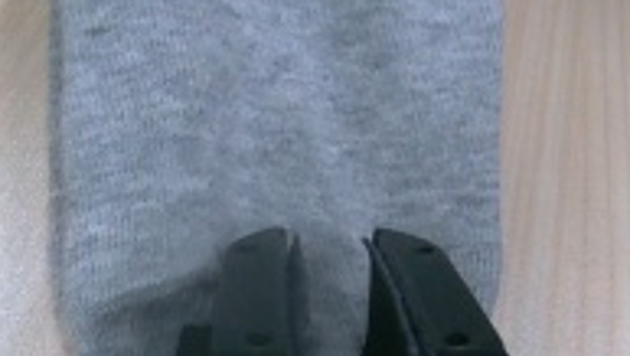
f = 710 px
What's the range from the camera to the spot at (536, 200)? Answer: 14.6 centimeters
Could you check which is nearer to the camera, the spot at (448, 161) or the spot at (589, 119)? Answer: the spot at (448, 161)
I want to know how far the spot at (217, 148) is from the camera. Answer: 9.8 centimeters
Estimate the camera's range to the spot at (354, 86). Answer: 11.4 centimeters
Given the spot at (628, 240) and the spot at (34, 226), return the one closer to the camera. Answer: the spot at (34, 226)
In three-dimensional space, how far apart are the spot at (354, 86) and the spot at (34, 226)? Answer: 5.6 centimeters
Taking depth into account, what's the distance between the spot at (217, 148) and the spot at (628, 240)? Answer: 9.4 centimeters
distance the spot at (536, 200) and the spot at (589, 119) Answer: 2.9 centimeters
